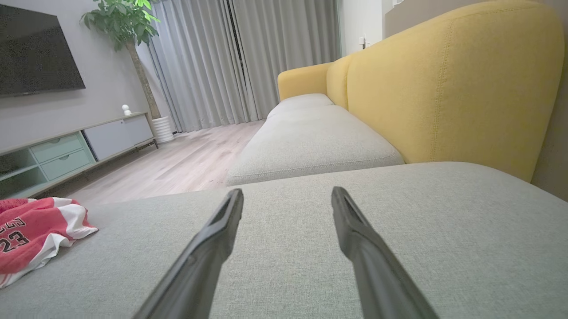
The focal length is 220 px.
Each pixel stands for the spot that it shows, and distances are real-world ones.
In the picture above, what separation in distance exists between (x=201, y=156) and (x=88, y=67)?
1.75 metres

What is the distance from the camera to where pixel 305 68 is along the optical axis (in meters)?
2.71

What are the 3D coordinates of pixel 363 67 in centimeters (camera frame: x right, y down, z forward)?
(39.4, -54.6, 108.0)

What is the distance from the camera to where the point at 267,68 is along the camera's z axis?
3.48 meters

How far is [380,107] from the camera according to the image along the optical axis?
86.5 cm

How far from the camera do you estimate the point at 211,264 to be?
0.07 m

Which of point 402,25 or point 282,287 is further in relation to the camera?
point 402,25

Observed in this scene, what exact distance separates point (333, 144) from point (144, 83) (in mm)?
3352

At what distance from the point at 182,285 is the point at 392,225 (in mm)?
281

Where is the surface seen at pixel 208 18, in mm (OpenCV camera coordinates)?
(-1148, -2399, 3246)

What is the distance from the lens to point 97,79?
99.09 inches

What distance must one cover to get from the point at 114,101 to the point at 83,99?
406 millimetres

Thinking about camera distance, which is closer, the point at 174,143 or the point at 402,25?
the point at 402,25

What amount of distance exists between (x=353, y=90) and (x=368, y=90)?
34.7cm

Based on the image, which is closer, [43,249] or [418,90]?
[43,249]

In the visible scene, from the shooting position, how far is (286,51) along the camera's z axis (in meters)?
3.37

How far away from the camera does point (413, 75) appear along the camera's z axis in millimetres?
583

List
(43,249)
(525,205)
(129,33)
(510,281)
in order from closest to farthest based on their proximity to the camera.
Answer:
1. (510,281)
2. (525,205)
3. (43,249)
4. (129,33)

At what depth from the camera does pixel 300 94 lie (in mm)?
2749

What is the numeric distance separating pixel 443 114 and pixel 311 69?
241.8 centimetres

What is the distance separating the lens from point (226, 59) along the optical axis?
3.46 metres

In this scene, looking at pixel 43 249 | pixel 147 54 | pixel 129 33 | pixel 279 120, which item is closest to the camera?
pixel 43 249

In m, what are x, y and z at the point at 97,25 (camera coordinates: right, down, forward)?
(-2.225, -1.820, 2.481)
